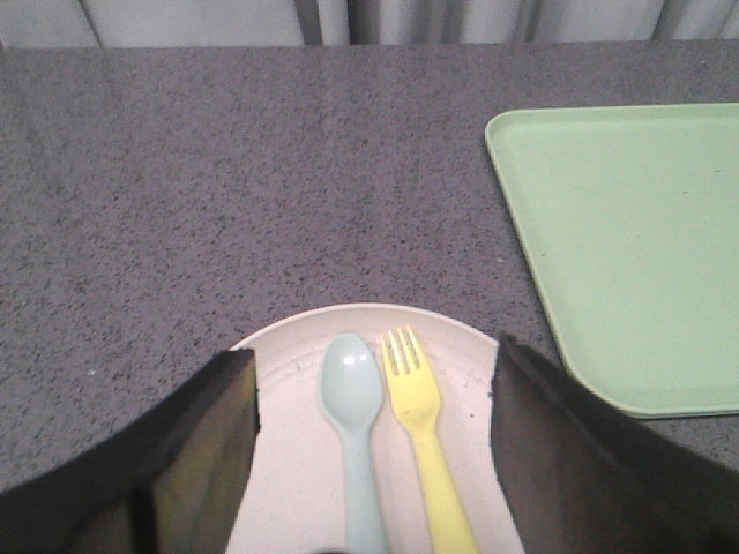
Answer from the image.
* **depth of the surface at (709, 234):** 374 mm.
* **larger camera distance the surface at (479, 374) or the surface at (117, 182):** The surface at (117, 182).
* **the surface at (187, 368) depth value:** 308 mm.
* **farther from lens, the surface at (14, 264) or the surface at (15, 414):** The surface at (14, 264).
